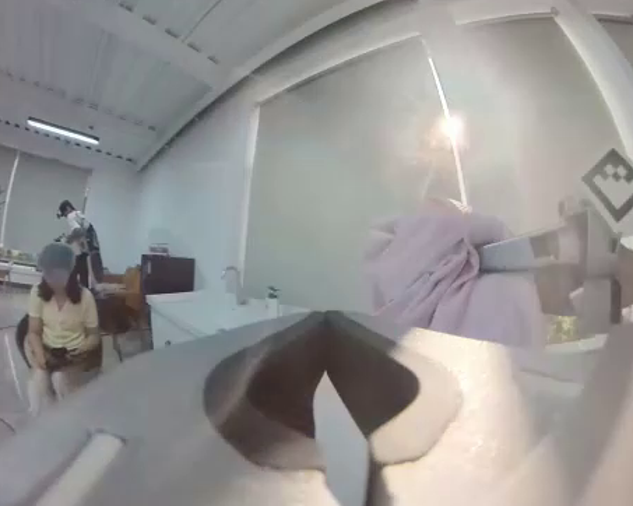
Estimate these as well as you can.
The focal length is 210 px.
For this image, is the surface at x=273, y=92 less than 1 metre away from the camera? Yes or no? No
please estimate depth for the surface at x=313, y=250 About 1.32 metres from the camera.
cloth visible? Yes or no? Yes
